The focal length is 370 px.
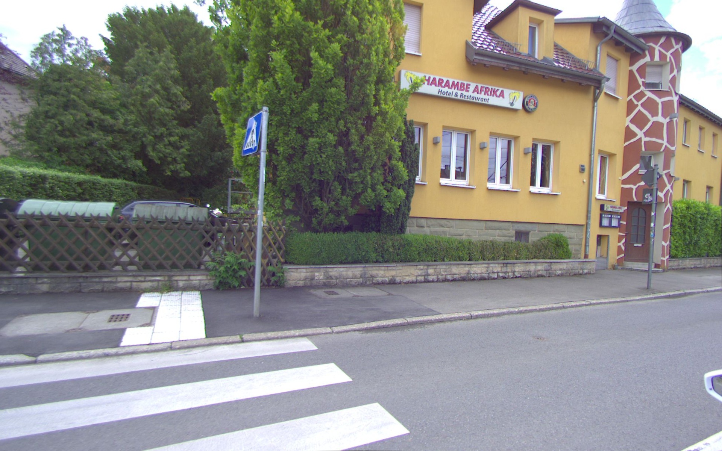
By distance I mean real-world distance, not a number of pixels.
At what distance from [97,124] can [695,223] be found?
26.3m

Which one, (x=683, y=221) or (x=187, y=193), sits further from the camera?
(x=187, y=193)

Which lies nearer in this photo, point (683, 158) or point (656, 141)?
point (656, 141)

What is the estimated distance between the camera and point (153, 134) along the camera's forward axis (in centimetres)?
1879

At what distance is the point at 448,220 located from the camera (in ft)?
35.4

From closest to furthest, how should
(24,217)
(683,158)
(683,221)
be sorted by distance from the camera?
(24,217) < (683,221) < (683,158)

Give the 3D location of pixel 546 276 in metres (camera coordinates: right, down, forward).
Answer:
(5.14, 1.29, 10.42)

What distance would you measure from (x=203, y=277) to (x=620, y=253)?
1441 cm

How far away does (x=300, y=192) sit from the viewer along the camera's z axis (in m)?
7.72

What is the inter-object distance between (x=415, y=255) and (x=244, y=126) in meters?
5.11

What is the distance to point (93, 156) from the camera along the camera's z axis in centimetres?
1629

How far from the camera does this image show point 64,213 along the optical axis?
5.99 m

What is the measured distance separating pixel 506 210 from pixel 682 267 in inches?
344

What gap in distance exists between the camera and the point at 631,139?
1350cm

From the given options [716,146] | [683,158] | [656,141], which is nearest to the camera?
[656,141]

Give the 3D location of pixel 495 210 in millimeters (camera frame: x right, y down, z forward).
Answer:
(4017, -524, 11251)

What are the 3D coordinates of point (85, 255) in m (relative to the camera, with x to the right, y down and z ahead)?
(-4.50, 0.43, 6.00)

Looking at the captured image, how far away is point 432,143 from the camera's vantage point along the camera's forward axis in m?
10.5

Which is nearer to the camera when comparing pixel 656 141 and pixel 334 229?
pixel 334 229

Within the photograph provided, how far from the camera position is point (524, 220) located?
11710 millimetres

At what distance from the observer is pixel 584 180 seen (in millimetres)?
12372

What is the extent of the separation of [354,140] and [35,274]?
221 inches

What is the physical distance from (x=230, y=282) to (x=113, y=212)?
7.60ft
